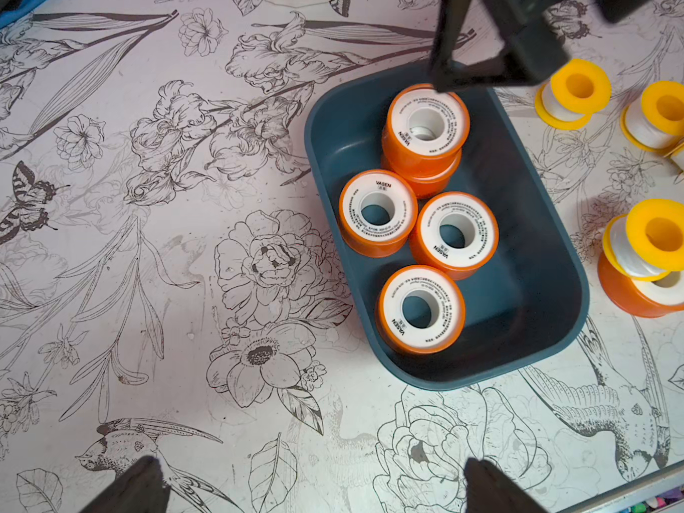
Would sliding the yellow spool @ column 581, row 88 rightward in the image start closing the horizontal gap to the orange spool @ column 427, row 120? no
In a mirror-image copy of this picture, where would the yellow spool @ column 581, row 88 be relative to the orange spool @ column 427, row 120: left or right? left
